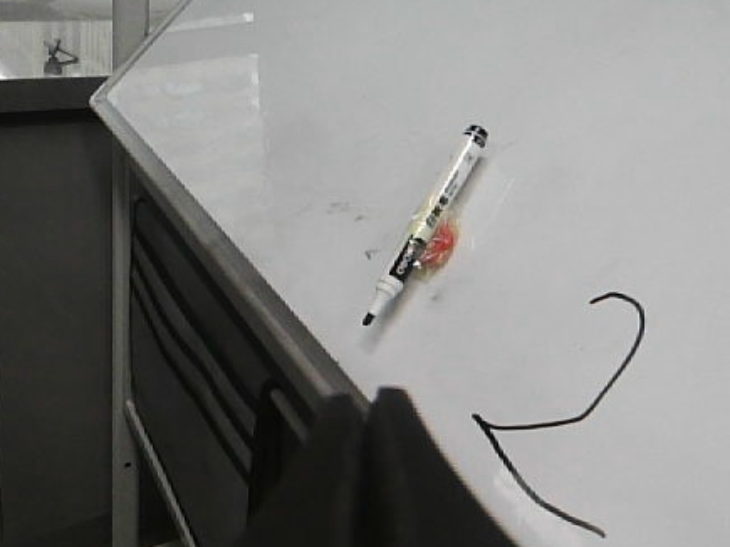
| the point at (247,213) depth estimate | 0.628 m |
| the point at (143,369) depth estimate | 1.070 m |
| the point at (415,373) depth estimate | 0.450 m |
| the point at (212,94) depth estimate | 0.762 m |
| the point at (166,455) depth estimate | 1.018 m |
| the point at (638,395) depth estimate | 0.365 m |
